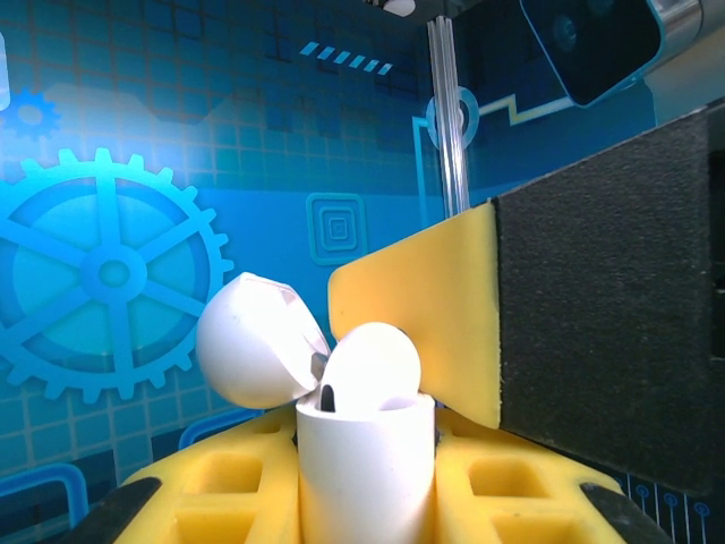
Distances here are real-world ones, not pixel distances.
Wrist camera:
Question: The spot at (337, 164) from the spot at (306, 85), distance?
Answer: In the real scene, the spot at (337, 164) and the spot at (306, 85) are separated by 13.0 centimeters, point to point.

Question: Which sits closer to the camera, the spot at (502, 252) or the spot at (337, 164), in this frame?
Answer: Between the spot at (502, 252) and the spot at (337, 164), the one that comes first in depth is the spot at (502, 252).

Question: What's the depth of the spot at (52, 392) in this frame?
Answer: The distance from the camera to the spot at (52, 392) is 46.6 centimeters.

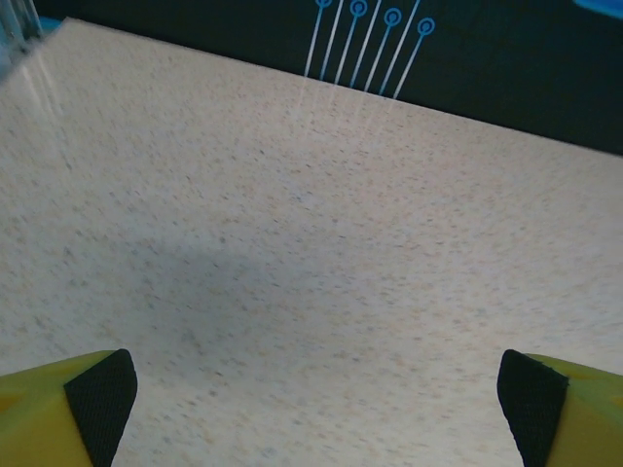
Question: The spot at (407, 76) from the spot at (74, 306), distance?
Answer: In the real scene, the spot at (407, 76) and the spot at (74, 306) are separated by 40.1 centimeters, point to point.

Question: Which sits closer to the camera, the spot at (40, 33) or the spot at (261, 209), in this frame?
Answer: Between the spot at (40, 33) and the spot at (261, 209), the one that comes first in depth is the spot at (261, 209).

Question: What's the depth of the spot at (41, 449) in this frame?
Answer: The distance from the camera to the spot at (41, 449) is 6.5 centimeters.

